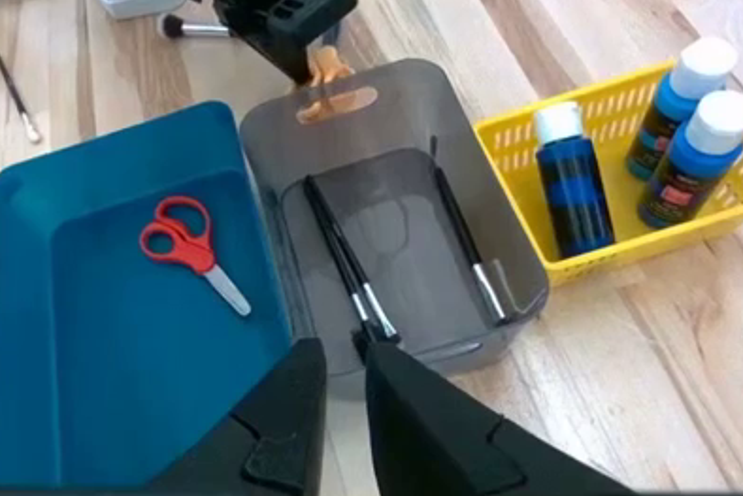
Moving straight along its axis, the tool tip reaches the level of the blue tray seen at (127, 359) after 283 mm.
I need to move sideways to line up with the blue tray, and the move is 125 mm left.
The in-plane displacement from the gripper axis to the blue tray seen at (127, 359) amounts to 125 mm left and 161 mm down.
